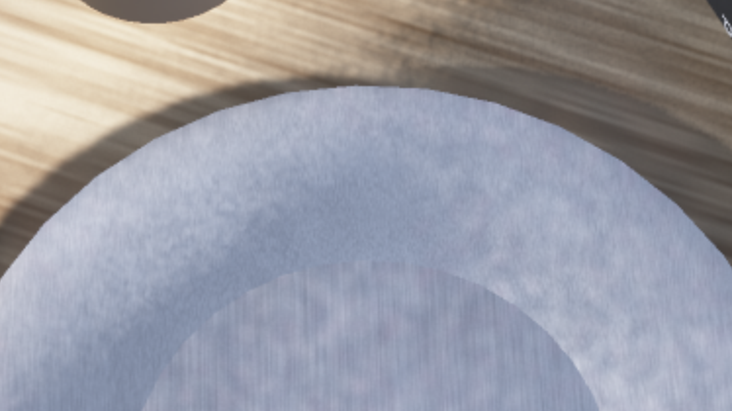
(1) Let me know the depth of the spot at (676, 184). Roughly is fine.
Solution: about 63 centimeters
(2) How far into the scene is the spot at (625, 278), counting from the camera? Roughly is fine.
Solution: about 61 centimeters
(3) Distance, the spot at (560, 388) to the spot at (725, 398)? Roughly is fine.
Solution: about 4 centimeters
